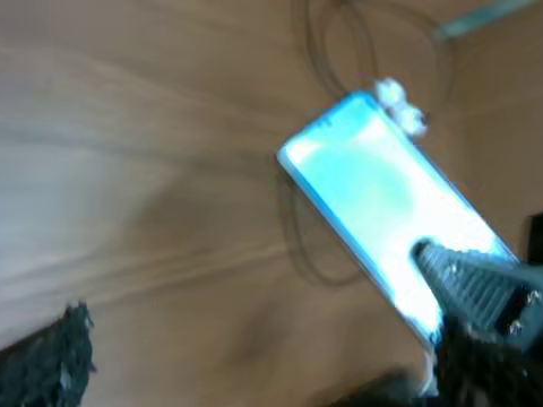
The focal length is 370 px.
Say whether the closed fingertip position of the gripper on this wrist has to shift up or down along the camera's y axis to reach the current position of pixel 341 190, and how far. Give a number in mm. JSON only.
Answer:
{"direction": "up", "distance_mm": 42}

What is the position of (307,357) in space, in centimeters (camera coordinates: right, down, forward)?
(4.3, 18.6, 44.2)

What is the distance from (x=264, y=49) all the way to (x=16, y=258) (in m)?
0.357

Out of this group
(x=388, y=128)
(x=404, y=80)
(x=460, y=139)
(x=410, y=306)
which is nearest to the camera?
(x=410, y=306)

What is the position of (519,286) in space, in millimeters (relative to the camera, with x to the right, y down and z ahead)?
(141, 47, 207)

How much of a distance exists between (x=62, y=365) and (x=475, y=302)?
208 millimetres

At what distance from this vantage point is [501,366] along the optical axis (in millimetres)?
72

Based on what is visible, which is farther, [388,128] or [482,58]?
[482,58]

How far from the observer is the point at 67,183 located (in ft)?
0.948

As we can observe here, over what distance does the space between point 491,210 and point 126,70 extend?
886mm

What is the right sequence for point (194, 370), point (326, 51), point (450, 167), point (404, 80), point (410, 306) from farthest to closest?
point (450, 167)
point (404, 80)
point (326, 51)
point (194, 370)
point (410, 306)

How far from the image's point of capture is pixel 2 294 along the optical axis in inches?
9.89

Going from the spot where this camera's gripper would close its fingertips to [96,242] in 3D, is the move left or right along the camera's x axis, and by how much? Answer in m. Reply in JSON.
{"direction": "left", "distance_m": 0.141}

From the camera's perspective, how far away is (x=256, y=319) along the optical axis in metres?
0.398

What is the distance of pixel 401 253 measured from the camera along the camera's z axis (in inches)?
8.66

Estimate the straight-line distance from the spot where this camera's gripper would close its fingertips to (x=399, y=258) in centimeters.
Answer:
14.7

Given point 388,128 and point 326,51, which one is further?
point 326,51

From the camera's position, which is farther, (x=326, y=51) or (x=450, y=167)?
(x=450, y=167)

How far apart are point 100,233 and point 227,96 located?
0.205m

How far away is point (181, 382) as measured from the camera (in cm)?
33.0

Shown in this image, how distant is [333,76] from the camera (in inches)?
22.01

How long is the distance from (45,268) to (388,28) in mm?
710

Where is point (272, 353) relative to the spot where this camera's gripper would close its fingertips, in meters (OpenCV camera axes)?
(0.002, 0.132, 0.312)

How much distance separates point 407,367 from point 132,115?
0.559m

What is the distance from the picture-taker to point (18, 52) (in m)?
0.278

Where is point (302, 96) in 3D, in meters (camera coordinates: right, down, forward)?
(0.042, -0.146, 0.502)

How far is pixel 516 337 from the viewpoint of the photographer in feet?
0.653
